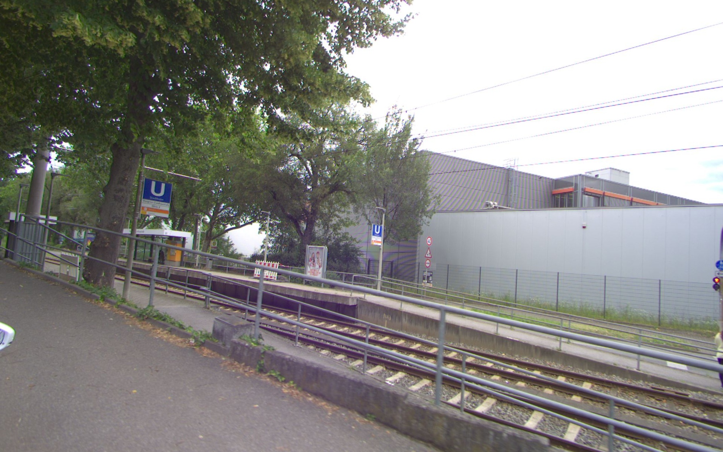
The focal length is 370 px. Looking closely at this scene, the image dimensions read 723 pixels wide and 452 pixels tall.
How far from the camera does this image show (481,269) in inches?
1174

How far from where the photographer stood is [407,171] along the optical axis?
26662 mm

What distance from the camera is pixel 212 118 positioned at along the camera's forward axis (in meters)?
6.86

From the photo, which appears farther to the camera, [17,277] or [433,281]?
[433,281]

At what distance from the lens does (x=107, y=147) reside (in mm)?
8142

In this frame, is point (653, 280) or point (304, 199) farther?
point (304, 199)

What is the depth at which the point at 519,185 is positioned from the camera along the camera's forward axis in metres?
38.6

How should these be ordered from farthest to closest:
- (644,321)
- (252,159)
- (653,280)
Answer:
(653,280) → (644,321) → (252,159)

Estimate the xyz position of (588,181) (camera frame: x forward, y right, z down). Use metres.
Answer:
(38.45, 23.32, -5.47)

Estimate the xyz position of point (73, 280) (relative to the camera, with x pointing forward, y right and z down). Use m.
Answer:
(13.61, -10.62, 1.54)

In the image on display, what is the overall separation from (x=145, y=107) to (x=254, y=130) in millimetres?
2716

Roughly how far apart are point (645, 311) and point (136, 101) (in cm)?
2803

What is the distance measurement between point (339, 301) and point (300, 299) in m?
3.40

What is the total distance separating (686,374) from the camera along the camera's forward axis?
10.3 m

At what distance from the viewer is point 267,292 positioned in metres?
20.5

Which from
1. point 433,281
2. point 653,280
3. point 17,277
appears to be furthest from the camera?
point 433,281

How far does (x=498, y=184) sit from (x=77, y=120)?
35768mm

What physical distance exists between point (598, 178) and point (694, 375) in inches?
1326

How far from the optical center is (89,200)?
59187 millimetres

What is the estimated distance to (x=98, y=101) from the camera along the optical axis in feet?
26.3

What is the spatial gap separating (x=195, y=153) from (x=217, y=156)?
2.10 m

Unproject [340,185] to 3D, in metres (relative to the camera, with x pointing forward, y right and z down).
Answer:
(31.38, -1.86, -4.11)
